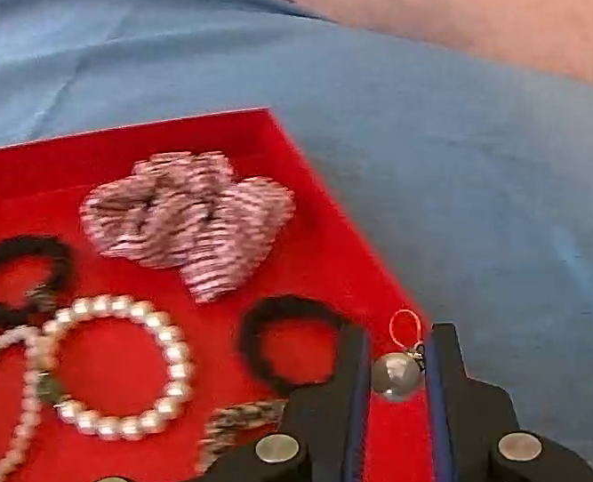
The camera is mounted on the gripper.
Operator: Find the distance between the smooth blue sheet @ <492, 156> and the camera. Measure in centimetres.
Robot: 39.0 cm
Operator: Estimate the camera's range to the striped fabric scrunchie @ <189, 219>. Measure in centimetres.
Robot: 25.4 cm
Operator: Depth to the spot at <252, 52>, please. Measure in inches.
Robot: 16.9 in
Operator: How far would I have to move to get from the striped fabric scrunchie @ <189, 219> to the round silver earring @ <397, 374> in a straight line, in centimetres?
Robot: 15.5 cm
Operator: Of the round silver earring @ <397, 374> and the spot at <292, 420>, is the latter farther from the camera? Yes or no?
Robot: no
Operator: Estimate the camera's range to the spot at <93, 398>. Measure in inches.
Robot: 8.3 in
